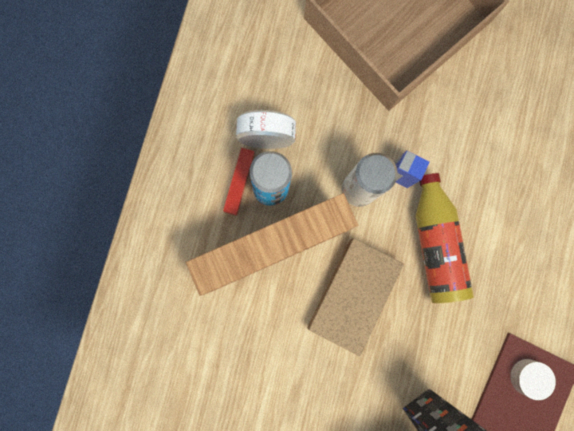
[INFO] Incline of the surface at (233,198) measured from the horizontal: 0°
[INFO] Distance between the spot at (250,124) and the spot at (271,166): 93mm
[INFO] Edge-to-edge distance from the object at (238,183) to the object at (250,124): 5mm
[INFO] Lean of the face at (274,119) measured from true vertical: 74°
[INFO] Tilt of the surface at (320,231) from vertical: 90°
